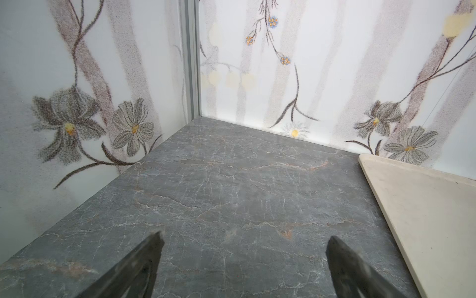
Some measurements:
- In which direction and by how much should the end effector translate sideways to align with the beige tray at x=425, y=199? Answer in a sentence.
- The left/right displacement of the beige tray at x=425, y=199 relative to the tool tip is 34.0 centimeters right.
- Forward distance along the gripper's axis, fingertips to the beige tray at x=425, y=199? Answer in a sentence.
- Along the tool axis, the beige tray at x=425, y=199 sits beyond the tool tip by 16.8 centimeters.
